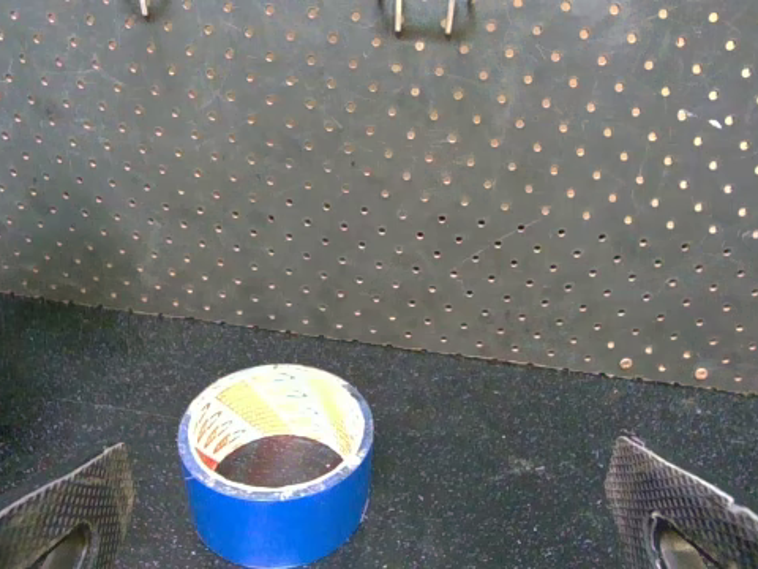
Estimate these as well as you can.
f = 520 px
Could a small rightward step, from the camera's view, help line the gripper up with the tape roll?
no
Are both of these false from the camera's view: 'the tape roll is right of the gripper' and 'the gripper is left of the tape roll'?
yes
